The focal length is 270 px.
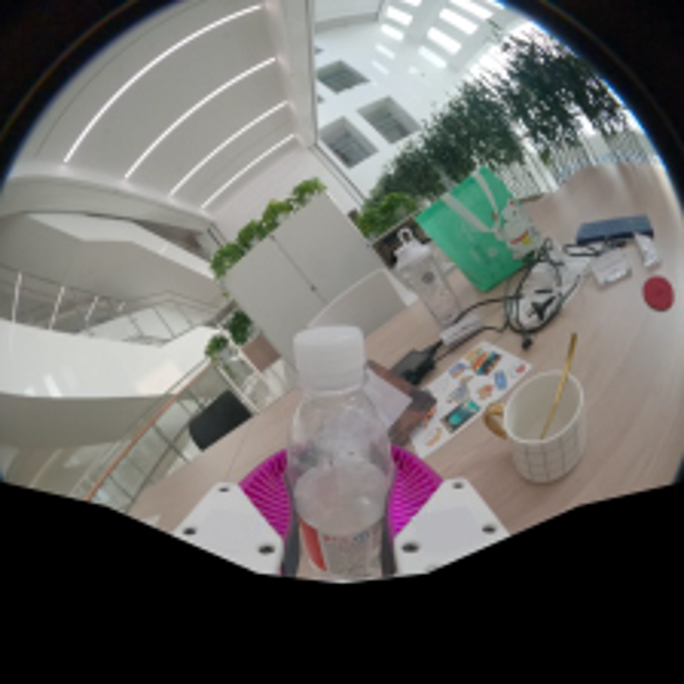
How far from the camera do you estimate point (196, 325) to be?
5.62m

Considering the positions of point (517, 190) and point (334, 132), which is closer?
point (517, 190)

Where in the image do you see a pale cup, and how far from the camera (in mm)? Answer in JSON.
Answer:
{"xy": [545, 429], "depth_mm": 186}

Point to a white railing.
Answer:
(93, 306)

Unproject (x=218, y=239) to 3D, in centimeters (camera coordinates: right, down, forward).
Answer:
(-410.6, -330.2, 761.2)

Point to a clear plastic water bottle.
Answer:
(337, 444)

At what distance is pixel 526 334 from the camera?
1.215 feet

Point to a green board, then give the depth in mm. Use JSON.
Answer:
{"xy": [471, 233], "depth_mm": 530}

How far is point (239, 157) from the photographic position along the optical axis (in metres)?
5.63

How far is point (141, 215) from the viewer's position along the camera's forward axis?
4.32 meters

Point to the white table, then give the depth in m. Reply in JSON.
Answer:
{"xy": [450, 462], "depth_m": 0.293}

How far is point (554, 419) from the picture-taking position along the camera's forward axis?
0.21 meters

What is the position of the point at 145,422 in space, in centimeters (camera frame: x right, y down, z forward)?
(-297.7, 123.5, 300.7)

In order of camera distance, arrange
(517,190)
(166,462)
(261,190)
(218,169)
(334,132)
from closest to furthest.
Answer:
(517,190), (166,462), (218,169), (334,132), (261,190)

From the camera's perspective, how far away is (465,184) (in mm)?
482

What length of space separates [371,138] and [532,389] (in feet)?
26.60

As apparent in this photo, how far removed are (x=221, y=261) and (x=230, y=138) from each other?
459.4 centimetres

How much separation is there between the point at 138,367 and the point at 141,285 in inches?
109.70

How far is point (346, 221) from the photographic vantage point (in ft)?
8.94

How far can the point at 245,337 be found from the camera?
10.694ft

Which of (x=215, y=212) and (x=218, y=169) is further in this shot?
(x=215, y=212)

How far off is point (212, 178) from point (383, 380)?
787.3 cm
